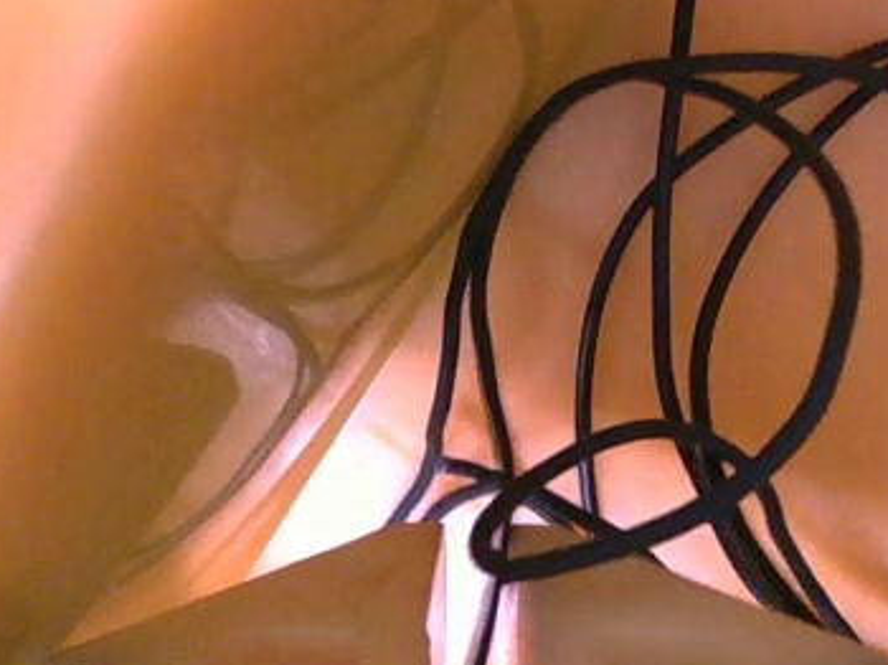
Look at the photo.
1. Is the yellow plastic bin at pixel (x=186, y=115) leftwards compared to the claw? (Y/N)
Y
